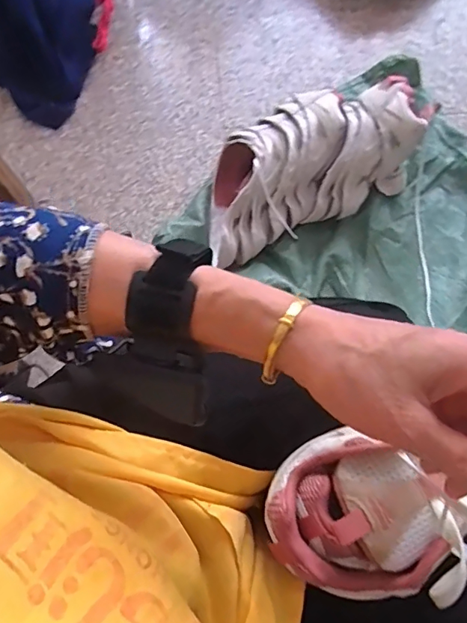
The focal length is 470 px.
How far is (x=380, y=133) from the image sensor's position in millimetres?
823

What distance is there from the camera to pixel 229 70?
1103 millimetres

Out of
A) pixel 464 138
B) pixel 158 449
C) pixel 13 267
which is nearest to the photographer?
pixel 13 267

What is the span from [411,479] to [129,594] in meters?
0.200

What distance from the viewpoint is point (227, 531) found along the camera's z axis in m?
0.338

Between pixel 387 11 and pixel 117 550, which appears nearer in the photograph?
pixel 117 550

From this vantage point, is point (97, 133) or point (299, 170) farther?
point (97, 133)

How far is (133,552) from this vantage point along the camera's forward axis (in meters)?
0.257

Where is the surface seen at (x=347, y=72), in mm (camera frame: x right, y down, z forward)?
(264, -553, 1088)

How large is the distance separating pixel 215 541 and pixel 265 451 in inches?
2.89

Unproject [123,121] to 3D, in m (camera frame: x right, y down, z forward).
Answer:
(-0.247, -0.425, 1.054)

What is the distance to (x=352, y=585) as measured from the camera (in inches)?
12.97

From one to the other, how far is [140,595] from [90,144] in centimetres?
97.4

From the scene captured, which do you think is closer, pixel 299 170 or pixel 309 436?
pixel 309 436

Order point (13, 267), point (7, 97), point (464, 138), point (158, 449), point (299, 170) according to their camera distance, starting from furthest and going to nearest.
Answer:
point (7, 97)
point (464, 138)
point (299, 170)
point (158, 449)
point (13, 267)

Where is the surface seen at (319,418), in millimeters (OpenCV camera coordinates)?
(66, 82, 361)

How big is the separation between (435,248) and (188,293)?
81.3cm

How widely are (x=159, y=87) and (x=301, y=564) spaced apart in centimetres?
105.3

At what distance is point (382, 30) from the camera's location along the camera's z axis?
114.5 cm

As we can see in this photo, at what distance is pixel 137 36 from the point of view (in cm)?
115.6

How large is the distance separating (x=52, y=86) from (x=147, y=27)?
295mm

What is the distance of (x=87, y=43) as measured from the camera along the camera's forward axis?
110.5 centimetres

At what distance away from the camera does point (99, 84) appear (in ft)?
3.599
